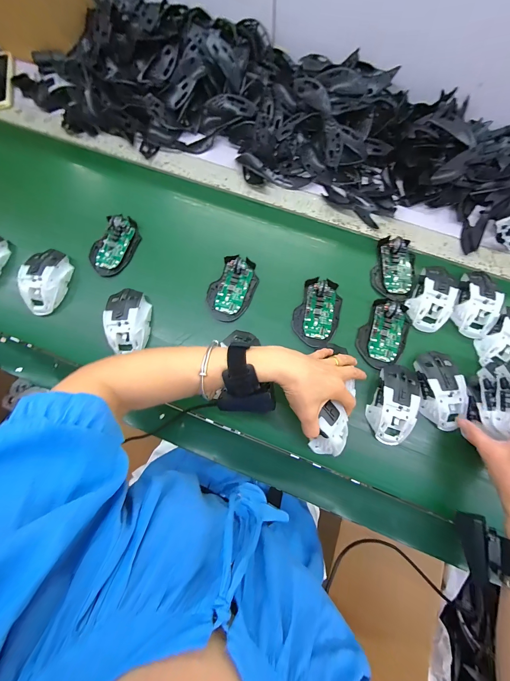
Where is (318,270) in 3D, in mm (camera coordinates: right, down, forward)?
(113, -125, 479)

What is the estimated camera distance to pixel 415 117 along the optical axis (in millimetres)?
503

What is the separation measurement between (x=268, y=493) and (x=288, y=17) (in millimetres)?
963

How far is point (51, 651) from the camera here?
0.133 metres

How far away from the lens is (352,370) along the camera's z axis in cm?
36.2

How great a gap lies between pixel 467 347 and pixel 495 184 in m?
0.311

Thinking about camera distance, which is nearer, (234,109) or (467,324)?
(467,324)

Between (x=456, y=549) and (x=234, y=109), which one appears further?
(x=234, y=109)

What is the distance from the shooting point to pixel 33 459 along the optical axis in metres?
0.181

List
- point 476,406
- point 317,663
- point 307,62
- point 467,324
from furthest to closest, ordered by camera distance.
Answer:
point 307,62 → point 467,324 → point 476,406 → point 317,663

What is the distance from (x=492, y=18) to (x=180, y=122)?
632 millimetres

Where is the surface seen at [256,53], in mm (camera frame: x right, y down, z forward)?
(4, -553, 517)

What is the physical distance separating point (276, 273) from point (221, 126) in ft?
1.116

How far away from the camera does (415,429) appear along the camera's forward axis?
40.8 centimetres

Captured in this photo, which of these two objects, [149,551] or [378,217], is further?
[378,217]

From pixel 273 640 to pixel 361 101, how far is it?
0.727 m

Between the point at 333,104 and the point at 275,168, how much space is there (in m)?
0.152

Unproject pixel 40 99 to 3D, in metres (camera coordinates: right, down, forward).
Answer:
(-0.454, -0.511, 0.569)

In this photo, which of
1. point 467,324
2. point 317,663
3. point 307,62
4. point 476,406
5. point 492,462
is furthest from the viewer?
point 307,62

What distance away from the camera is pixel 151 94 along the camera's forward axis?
52.2cm

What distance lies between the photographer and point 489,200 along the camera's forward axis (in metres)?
0.485

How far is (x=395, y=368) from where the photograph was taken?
1.351 feet

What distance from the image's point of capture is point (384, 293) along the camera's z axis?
17.95 inches
